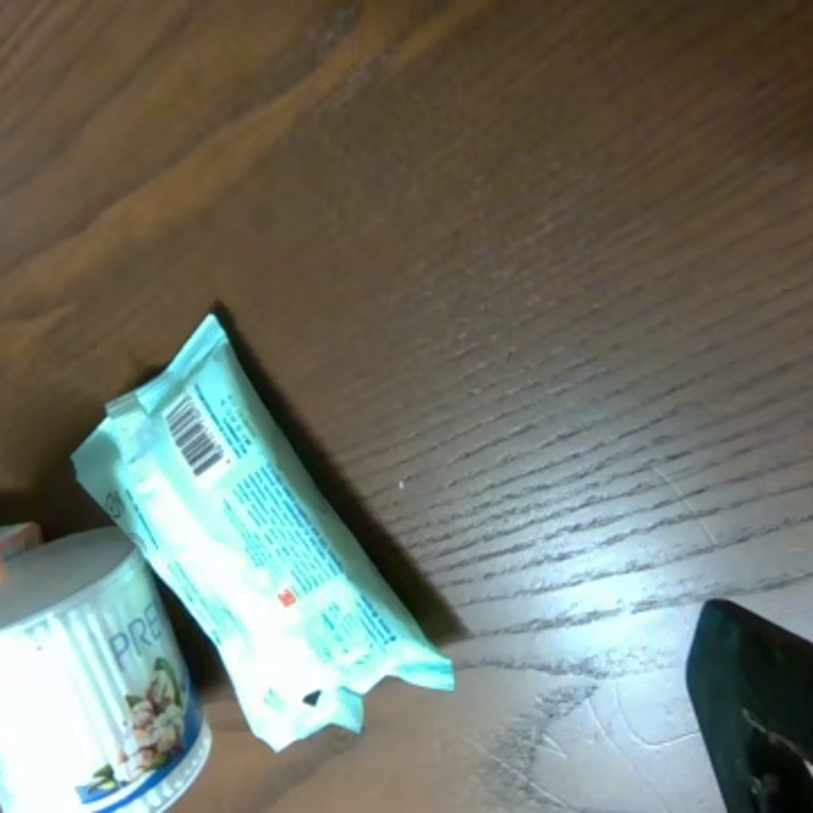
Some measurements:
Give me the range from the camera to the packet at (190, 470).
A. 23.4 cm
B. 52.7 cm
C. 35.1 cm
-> A
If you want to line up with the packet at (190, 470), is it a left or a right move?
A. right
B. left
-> B
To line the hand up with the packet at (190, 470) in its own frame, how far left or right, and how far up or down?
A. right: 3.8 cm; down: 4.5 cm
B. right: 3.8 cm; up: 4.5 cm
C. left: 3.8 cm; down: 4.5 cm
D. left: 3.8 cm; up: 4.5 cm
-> C
